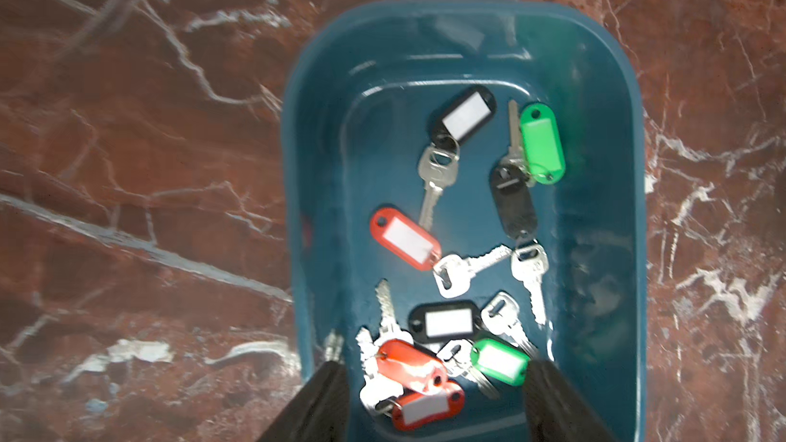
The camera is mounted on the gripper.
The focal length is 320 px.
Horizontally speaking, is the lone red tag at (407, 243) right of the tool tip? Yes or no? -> No.
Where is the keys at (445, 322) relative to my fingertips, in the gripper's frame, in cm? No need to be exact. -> right: 1 / down: 7 / forward: 9
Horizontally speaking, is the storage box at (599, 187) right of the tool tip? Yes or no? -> Yes.
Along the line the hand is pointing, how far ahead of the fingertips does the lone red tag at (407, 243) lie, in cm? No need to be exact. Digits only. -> 10
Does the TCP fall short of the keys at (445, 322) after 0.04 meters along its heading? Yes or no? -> Yes.
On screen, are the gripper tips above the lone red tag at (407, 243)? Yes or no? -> No.
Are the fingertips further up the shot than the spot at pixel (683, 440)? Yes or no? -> Yes.
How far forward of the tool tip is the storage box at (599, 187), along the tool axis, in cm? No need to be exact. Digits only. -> 10
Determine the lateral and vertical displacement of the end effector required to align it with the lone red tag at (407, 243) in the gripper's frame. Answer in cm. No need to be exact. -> left: 2 / down: 3
